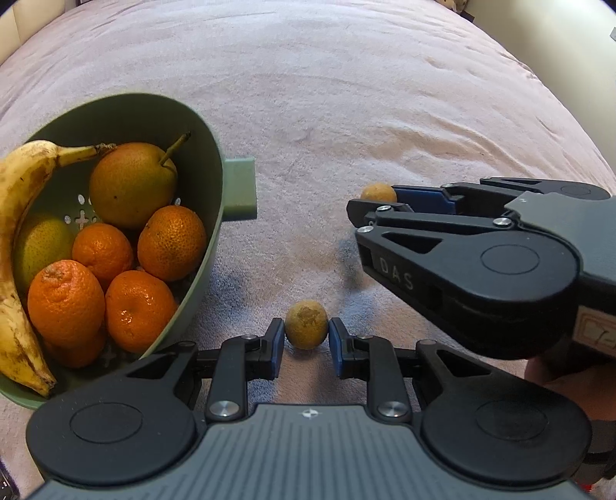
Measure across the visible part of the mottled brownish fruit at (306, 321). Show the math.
True size ≈ 2.7 cm
Edges: (304, 300), (309, 349)
Size in pixels = √((309 - 304)² + (349 - 300)²) = 49 px
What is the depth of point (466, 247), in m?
0.080
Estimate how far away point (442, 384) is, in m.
0.067
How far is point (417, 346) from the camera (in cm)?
9.5
